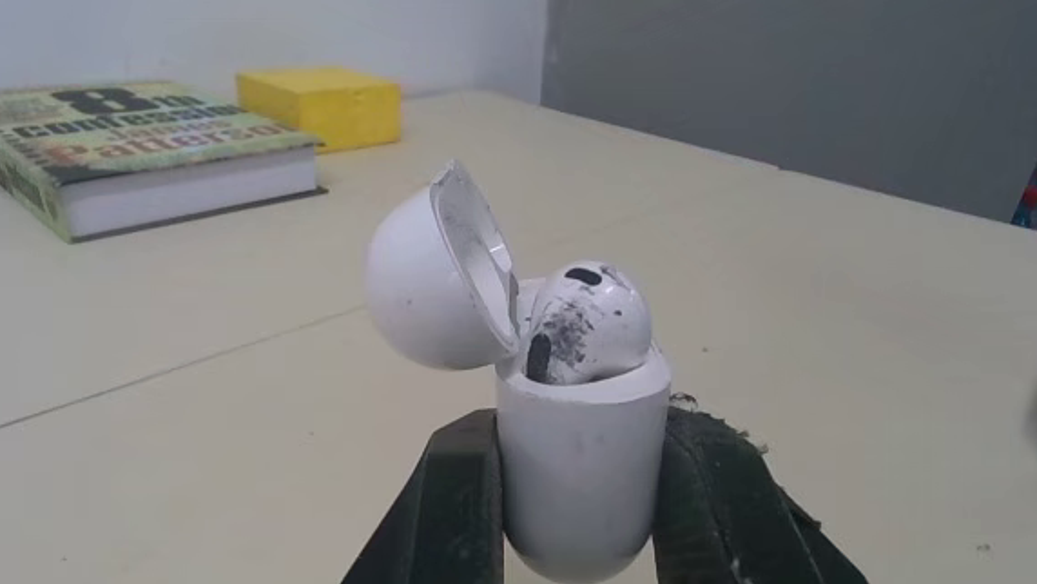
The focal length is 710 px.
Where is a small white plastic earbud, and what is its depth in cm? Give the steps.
Position in the image: (591, 332)
Opposite edges: (530, 322), (649, 322)
Apparent size = 649 − 530 = 119 px
Real size ≈ 1.3 cm
Depth = focal length × real size ÷ apparent size = 710 × 1.3 ÷ 119 = 7.8 cm
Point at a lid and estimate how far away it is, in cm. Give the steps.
Position in the image: (437, 269)
Opposite edges: (404, 204), (479, 365)
Apparent size = √((479 − 404)² + (365 − 204)²) = 178 px
Real size ≈ 1.9 cm
Depth = focal length × real size ÷ apparent size = 710 × 1.9 ÷ 178 = 7.6 cm
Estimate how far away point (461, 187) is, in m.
0.084
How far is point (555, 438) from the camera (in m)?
0.077
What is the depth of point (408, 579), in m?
0.065
